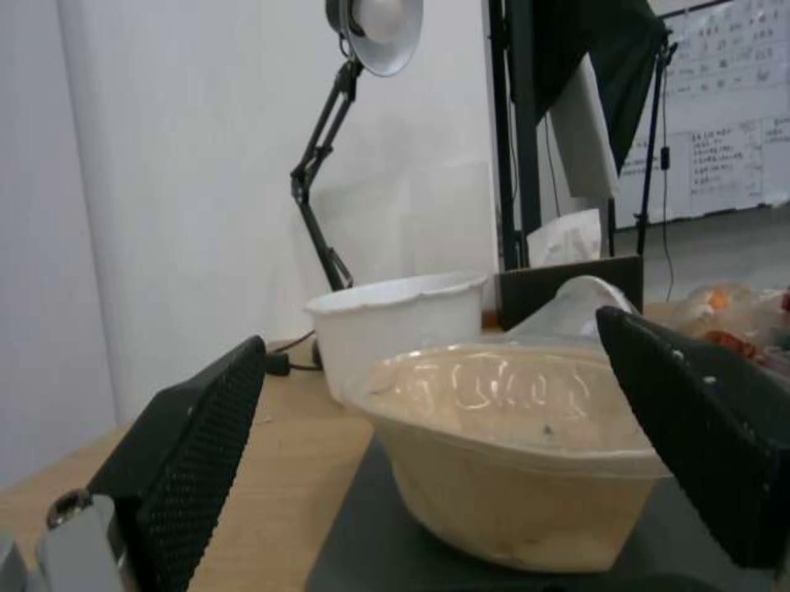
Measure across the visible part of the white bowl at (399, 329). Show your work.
Real span ≈ 18.4 cm
Edges: (320, 353), (482, 305)
Apparent span = √((482 − 320)² + (353 − 305)²) = 169 px
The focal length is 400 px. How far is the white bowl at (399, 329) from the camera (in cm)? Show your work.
Depth = focal length × real span ÷ apparent span = 400 × 18.4 ÷ 169 = 43.6 cm
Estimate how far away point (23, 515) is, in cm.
33.0
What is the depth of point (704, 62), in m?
2.195
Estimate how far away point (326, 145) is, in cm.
65.3
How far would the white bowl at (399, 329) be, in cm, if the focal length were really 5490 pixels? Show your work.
Depth = focal length × real span ÷ apparent span = 5490 × 18.4 ÷ 169 = 597.7 cm
